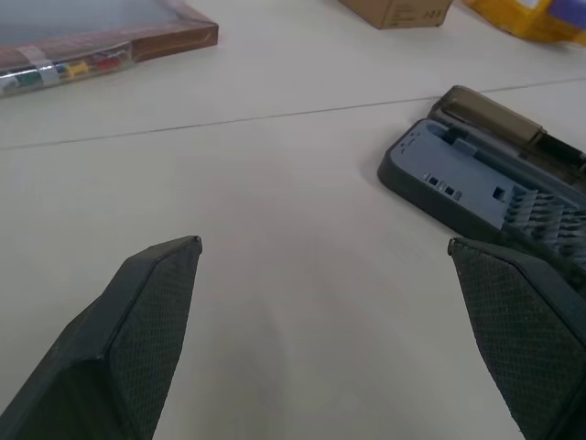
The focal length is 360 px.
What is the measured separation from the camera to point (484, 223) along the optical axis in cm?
20.0

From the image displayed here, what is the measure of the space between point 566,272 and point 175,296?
196mm

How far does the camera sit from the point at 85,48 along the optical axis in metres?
0.23

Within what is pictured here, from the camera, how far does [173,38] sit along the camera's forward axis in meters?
0.27

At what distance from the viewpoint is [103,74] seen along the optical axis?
233mm

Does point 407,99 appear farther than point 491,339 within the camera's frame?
Yes

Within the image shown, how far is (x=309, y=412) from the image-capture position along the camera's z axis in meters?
0.12

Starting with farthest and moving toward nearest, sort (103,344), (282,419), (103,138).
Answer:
(103,138)
(282,419)
(103,344)

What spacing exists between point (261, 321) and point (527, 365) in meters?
0.09

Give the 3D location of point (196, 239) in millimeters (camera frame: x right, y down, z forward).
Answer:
(-27, 5, 100)

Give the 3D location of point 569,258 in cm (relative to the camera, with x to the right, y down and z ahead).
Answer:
(14.5, 1.9, 18.6)

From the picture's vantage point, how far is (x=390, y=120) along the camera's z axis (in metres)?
0.28

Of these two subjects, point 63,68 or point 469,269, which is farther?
point 63,68

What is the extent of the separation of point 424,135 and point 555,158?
4.61 inches

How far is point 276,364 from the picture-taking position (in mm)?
127

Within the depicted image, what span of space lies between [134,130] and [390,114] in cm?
18.7

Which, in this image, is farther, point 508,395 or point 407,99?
point 407,99

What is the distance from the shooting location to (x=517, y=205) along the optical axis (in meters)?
0.21

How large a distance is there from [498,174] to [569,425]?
8.07 inches

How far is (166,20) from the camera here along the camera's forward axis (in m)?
0.28

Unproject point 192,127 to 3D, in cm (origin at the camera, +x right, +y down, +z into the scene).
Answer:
(-6.0, -5.6, 21.6)

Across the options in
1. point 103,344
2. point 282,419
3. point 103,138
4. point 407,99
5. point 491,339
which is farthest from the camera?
point 407,99

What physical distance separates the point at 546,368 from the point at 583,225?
0.18 meters
